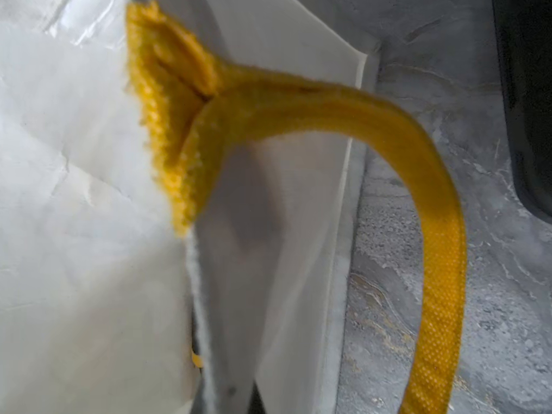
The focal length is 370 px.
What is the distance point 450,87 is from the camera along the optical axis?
258 millimetres

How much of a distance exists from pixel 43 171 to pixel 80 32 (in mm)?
94

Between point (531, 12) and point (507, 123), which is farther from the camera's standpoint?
point (507, 123)

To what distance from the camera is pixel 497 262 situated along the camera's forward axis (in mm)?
245

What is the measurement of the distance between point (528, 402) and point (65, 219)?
0.300 m

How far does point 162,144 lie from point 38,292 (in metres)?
0.226

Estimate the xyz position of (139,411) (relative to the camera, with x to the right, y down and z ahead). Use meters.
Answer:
(-0.106, 0.145, 0.281)

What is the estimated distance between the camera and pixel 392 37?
0.905ft

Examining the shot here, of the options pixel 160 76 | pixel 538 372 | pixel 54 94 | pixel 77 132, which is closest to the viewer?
pixel 160 76

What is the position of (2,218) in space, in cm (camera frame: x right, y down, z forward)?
(-16.1, 0.6, 19.9)

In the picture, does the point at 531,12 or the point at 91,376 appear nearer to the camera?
the point at 531,12

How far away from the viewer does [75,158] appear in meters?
0.216

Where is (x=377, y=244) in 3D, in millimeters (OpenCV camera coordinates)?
(72, 24, 278)

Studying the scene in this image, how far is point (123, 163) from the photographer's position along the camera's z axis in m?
0.233

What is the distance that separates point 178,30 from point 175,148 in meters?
0.020

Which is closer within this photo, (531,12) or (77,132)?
(531,12)

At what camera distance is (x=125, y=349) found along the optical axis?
0.913 ft

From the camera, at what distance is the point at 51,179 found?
0.697 ft

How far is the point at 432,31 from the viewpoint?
10.40 inches

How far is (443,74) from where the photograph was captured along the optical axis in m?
0.261

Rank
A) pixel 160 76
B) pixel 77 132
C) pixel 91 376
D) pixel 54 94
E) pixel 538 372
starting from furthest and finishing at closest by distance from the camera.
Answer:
pixel 91 376 → pixel 538 372 → pixel 77 132 → pixel 54 94 → pixel 160 76

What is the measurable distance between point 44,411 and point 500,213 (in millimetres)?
313
